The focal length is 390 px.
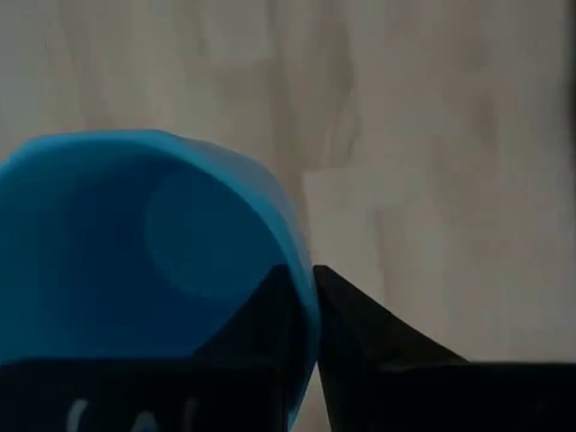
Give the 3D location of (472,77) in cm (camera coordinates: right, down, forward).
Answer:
(12.6, -9.5, 27.1)

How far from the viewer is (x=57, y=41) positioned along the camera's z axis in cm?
24.9

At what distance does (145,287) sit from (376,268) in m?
0.18

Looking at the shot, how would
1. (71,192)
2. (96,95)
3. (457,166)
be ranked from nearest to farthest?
(71,192), (96,95), (457,166)

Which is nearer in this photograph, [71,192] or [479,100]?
[71,192]

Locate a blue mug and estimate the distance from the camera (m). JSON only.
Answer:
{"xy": [113, 259], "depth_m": 0.143}

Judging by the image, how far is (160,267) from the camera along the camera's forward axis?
0.16 metres

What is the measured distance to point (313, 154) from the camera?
272mm

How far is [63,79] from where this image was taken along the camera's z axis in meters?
0.25

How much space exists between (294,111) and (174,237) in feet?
0.46

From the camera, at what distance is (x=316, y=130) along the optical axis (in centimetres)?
27.0

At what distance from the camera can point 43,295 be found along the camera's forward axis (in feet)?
0.37

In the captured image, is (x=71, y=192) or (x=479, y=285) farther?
(x=479, y=285)

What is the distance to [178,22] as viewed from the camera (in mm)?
253

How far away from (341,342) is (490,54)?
0.880 ft

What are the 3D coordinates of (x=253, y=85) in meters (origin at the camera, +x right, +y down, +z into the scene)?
(-0.023, -0.088, 0.262)

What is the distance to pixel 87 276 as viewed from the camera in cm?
13.0

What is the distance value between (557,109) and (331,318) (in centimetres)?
28.3
